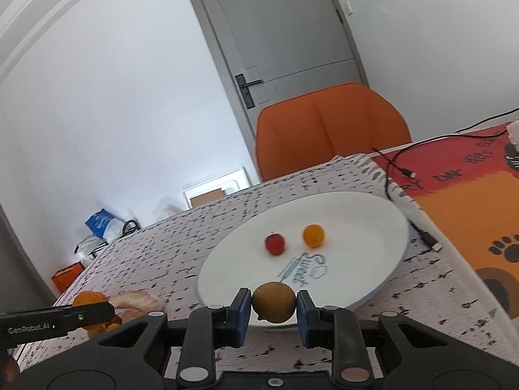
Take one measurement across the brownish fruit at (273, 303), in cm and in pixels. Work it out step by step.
Physical size ≈ 2.0 cm
Edges: (273, 282), (273, 323)
Apparent size = 323 - 282 = 41 px
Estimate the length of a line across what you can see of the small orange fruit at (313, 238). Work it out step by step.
Physical size ≈ 2.6 cm
Edges: (313, 224), (313, 248)
Apparent size = 248 - 224 = 24 px
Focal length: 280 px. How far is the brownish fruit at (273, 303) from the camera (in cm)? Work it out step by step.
Depth = focal length · physical size / apparent size = 280 · 2.0 / 41 = 13.7 cm
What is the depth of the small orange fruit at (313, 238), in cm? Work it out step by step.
Depth = focal length · physical size / apparent size = 280 · 2.6 / 24 = 30.3 cm
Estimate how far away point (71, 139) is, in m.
1.620
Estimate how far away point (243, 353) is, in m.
0.206
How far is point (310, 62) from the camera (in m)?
1.480
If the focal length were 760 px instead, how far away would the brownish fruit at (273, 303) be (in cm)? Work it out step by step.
Depth = focal length · physical size / apparent size = 760 · 2.0 / 41 = 37.1 cm
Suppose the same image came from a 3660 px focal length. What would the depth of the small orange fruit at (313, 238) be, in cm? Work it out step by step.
Depth = focal length · physical size / apparent size = 3660 · 2.6 / 24 = 396.5 cm
